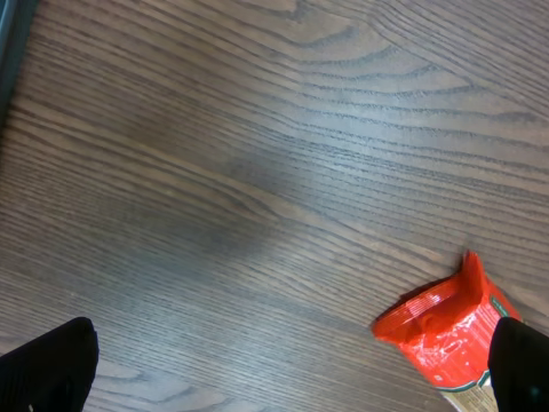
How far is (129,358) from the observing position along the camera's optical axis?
0.917ft

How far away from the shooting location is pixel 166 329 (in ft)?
0.907

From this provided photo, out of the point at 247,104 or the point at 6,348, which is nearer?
the point at 247,104

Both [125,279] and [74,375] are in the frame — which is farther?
[125,279]

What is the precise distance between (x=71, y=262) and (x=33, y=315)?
0.162ft

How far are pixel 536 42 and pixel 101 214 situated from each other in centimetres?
32.4

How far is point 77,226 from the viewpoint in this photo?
0.258m

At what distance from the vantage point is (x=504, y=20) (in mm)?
246

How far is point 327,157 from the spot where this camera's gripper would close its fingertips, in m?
0.180

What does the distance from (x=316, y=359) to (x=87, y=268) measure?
0.182m

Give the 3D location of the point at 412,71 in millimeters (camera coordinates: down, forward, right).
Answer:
(-92, 250, 94)

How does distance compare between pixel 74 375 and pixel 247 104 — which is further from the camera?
pixel 247 104

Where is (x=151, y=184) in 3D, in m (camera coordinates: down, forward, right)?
(-0.014, 0.255, -0.083)

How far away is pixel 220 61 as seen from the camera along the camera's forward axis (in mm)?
242

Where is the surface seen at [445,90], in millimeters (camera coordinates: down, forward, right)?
(-80, 253, 119)

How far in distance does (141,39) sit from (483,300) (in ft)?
0.941

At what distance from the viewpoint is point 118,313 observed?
0.272 m

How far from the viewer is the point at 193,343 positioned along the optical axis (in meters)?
0.280

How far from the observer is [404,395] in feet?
0.982

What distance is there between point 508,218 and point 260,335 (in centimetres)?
20.9

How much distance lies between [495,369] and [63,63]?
272 mm

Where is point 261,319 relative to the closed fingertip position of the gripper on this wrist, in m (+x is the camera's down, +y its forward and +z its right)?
(0.051, 0.184, -0.012)

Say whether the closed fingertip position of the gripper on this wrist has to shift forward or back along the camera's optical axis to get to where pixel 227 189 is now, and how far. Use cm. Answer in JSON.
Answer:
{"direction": "forward", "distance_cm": 16.3}

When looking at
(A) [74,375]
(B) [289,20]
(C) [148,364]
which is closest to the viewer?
(A) [74,375]

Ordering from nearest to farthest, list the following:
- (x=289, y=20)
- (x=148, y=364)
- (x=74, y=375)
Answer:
(x=74, y=375) < (x=289, y=20) < (x=148, y=364)

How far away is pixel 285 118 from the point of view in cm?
25.1

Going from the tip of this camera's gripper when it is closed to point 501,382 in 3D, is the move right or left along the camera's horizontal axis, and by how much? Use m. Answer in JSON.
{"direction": "right", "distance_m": 0.049}
